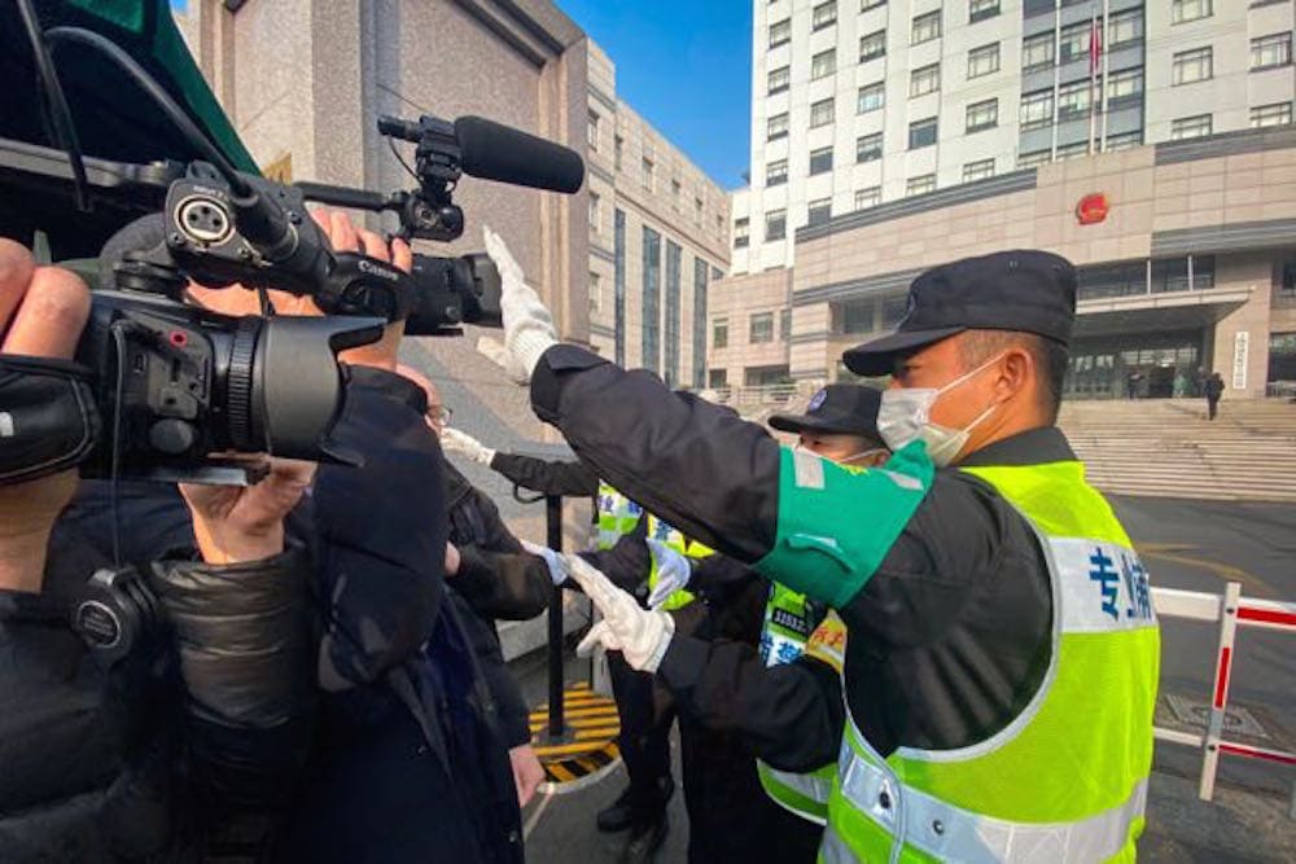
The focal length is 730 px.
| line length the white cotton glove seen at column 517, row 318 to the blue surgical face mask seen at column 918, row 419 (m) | 0.49 |
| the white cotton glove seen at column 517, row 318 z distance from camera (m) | 0.81 |
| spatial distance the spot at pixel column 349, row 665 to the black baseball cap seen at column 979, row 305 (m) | 0.73 |
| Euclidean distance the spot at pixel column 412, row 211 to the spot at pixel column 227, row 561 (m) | 0.41 |
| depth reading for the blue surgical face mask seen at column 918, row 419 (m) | 0.88 |
